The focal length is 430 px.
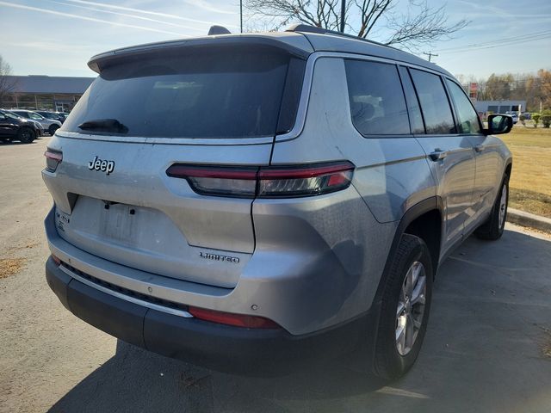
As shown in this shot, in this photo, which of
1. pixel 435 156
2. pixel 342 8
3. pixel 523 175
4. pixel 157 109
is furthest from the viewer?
pixel 342 8

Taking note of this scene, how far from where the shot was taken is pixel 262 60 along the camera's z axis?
1.98m

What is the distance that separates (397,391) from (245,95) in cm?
193

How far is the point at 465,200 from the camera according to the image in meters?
3.69

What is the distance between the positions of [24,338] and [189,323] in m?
1.89

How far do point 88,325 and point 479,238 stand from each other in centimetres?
467

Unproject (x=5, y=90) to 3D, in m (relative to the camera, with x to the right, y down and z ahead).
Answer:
(-34.71, -14.89, 55.66)

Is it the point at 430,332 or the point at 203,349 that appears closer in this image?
the point at 203,349

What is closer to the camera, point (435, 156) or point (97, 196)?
point (97, 196)

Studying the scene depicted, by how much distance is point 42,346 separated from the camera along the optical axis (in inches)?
118

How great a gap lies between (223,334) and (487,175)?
3.62 meters

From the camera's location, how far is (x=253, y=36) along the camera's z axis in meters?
1.98

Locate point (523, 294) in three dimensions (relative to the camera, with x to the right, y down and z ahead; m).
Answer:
(2.24, 0.80, 3.92)

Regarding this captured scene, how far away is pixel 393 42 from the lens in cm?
1705

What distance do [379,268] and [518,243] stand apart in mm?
4142

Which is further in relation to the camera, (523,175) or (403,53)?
(523,175)

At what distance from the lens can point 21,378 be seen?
2.65m

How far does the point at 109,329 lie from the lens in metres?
2.18

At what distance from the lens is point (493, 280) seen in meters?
4.25

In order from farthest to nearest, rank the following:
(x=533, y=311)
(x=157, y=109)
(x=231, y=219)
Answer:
(x=533, y=311), (x=157, y=109), (x=231, y=219)

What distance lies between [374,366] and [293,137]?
1.39 m

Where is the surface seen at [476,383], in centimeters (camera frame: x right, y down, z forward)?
(123, 108, 264)

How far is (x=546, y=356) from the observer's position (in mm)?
2939
